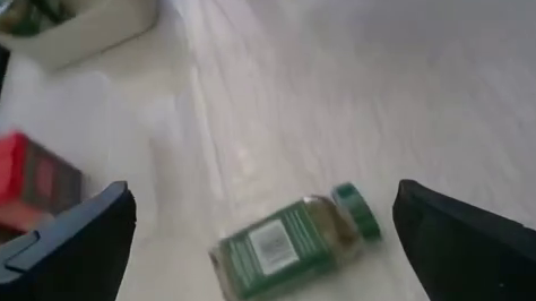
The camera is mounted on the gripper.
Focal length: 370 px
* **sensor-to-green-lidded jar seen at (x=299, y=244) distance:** 9 in.
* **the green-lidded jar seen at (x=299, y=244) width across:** 2 in.
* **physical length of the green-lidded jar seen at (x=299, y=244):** 4 in.
